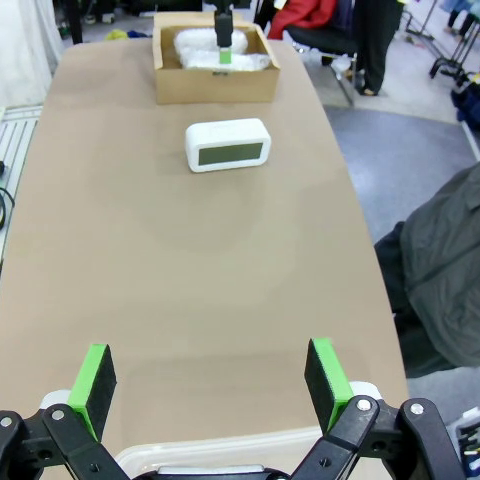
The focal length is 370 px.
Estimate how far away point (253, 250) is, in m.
0.548
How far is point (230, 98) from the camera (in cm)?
70.1
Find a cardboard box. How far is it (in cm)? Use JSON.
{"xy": [178, 85], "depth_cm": 65.9}
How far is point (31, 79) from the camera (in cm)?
171.9
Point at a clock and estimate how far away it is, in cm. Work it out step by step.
Pixel: (229, 144)
Endpoints: (186, 149), (270, 139)
Apparent size = √((270 − 186)² + (149 − 139)²) = 85 px
Physical size ≈ 13.8 cm
Distance from the camera = focal length × physical size / apparent size = 370 × 13.8 / 85 = 60.1 cm
